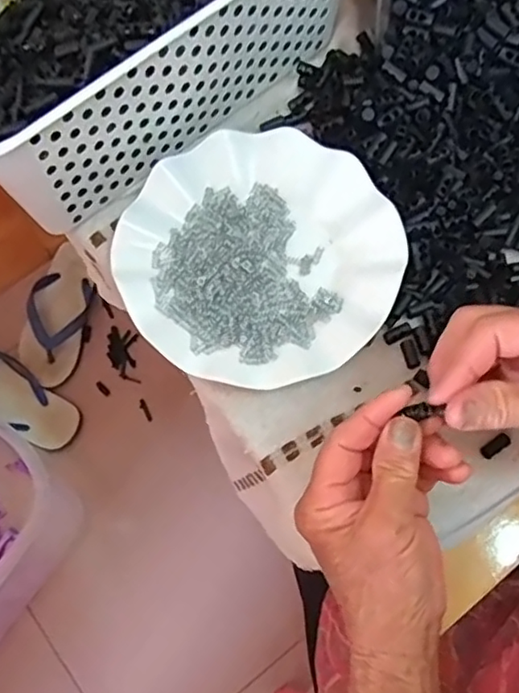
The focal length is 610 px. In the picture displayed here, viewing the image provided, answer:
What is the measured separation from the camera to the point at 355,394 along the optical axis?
0.40 metres

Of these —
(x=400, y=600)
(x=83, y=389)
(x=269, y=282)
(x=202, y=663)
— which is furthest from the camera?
(x=83, y=389)

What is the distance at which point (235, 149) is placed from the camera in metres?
0.44

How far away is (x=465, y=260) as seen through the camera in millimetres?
419

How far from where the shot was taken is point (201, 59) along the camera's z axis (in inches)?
15.45

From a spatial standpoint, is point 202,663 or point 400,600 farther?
point 202,663

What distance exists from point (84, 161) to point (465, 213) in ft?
0.82

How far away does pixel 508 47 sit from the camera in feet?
1.37

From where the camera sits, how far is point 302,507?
32.4 centimetres

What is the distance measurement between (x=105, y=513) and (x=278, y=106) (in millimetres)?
623

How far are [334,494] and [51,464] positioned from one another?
655mm

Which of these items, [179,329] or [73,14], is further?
[73,14]

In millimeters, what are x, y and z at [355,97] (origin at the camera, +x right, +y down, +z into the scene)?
(68, -174, 444)

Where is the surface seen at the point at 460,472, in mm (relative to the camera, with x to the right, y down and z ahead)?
(106, 66, 317)

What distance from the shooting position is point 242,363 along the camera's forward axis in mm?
387

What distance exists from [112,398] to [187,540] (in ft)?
0.77

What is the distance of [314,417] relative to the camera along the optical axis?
394mm

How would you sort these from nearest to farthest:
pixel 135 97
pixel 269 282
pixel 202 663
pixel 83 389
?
pixel 135 97 → pixel 269 282 → pixel 202 663 → pixel 83 389

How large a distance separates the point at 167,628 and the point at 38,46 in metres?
0.71

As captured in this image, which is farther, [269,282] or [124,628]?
[124,628]

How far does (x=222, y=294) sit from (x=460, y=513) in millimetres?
208

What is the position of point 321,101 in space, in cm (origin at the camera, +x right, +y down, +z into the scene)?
(4.5, -17.5, 45.2)

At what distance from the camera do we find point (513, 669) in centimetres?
33.4
